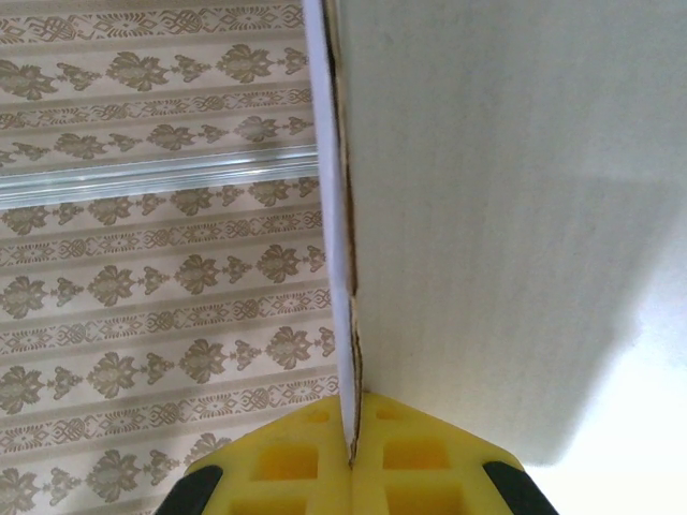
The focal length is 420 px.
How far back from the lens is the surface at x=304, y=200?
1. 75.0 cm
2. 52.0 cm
1. 75.0 cm
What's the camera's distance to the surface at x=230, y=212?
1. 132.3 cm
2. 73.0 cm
2. 73.0 cm
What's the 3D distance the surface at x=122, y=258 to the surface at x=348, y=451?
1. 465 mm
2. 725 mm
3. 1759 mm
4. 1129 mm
2. 725 mm
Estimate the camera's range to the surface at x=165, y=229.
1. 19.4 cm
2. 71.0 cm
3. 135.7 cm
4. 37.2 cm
2. 71.0 cm
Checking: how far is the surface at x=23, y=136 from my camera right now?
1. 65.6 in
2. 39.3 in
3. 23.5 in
3. 23.5 in
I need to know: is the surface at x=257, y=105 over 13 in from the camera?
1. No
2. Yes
2. Yes
